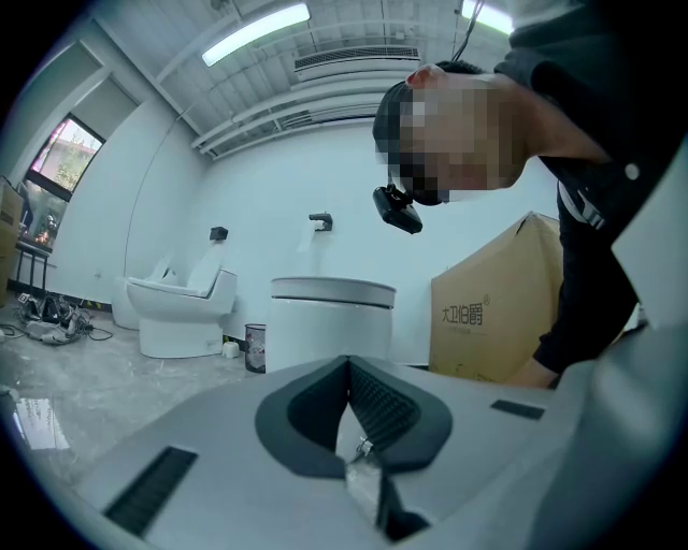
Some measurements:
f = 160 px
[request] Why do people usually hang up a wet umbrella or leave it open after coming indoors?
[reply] They do it so that the umbrella can dry out and not get musty.
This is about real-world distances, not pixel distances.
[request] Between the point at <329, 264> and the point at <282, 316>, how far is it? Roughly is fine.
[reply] Around 0.88 m
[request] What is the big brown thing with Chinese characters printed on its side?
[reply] It's a cardboard box.
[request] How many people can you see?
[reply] I can see one person.
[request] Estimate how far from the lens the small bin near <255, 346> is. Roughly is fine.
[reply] Around 0.83 m
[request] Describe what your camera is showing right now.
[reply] A person in dark clothing and a cap leans over beside a large cardboard box in a white-walled room with toilets, with gripper jaws in the foreground.
